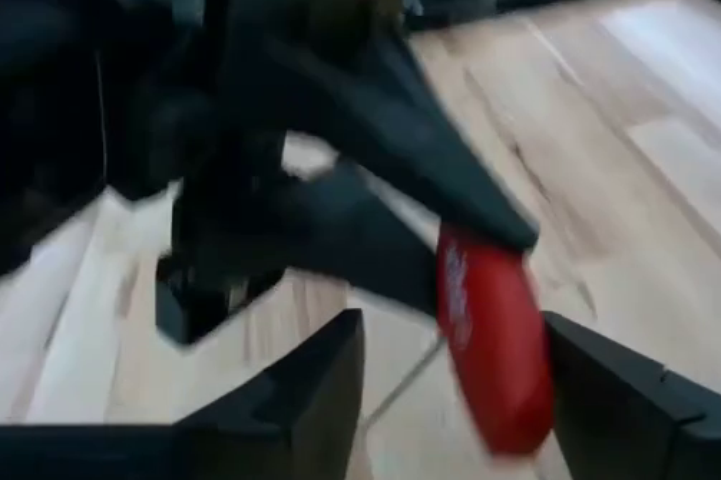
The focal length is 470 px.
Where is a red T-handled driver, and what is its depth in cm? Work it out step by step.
Position in the image: (492, 323)
Edges: (461, 233), (534, 452)
Size in the image = sqrt((534 - 461)^2 + (452 - 233)^2) = 231 px
Physical size: about 4.6 cm
Distance = focal length * physical size / size in the image = 470 * 4.6 / 231 = 9.4 cm
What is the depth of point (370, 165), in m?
0.102
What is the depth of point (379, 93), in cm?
10.1
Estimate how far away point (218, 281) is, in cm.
13.9
